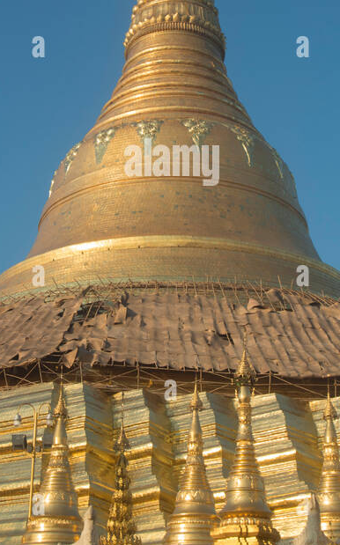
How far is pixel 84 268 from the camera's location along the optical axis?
35.8 m

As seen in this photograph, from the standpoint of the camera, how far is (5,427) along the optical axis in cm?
2743

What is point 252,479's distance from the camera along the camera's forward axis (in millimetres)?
13470

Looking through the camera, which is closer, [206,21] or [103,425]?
[103,425]

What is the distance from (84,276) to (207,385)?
27.7 feet

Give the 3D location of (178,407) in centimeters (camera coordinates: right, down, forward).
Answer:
(23, 367, 2768)

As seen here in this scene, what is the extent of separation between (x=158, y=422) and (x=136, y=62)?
2302cm

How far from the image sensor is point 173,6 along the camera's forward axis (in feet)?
152

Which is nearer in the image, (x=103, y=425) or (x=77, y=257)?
(x=103, y=425)

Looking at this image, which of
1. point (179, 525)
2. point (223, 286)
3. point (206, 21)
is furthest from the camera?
point (206, 21)

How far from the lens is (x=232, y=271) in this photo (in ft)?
116

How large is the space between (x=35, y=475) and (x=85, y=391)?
2.72 metres

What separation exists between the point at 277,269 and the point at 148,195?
5.75 meters

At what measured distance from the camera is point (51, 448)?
22152mm

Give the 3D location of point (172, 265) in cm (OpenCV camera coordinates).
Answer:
(8, -26, 3488)

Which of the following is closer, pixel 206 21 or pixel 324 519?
pixel 324 519

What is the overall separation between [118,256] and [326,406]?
10990mm

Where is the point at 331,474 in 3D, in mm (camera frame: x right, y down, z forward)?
(3239, 4026, 20338)

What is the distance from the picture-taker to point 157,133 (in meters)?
39.8

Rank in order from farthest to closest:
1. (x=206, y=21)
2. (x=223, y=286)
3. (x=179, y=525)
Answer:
(x=206, y=21) → (x=223, y=286) → (x=179, y=525)

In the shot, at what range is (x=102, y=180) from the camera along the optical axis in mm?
39408

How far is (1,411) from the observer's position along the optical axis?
2793cm

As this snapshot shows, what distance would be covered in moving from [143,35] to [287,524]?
96.5 ft
